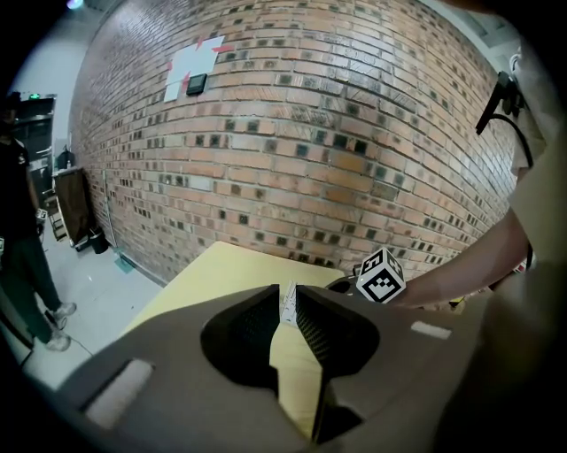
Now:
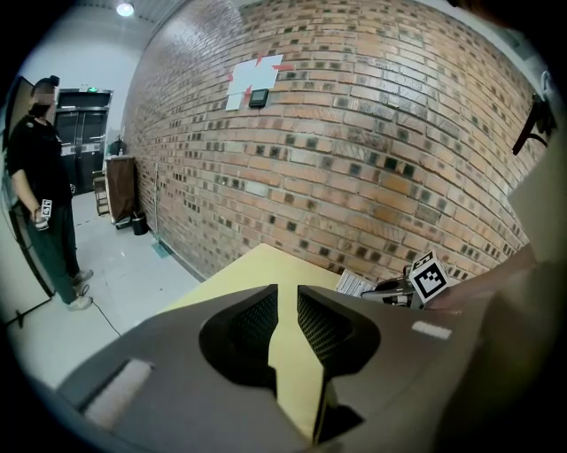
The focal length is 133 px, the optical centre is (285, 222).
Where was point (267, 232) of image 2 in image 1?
[221, 228]
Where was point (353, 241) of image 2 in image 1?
[308, 226]
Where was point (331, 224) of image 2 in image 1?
[284, 211]
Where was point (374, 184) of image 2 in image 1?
[323, 164]
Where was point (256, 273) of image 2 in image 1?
[211, 276]
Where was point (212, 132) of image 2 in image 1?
[151, 127]
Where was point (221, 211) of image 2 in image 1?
[170, 213]
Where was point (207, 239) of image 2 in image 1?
[164, 245]
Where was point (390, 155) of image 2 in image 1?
[339, 132]
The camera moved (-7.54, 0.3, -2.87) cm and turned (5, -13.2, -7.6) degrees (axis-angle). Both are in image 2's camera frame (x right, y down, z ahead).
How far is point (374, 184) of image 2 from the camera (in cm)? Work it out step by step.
In image 1: (323, 164)
Lens distortion: too large to triangulate
Depth ≈ 42.8 cm
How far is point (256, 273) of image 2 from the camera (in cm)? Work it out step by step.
In image 1: (211, 276)
Lens distortion: too large to triangulate
Depth ≈ 47.0 cm
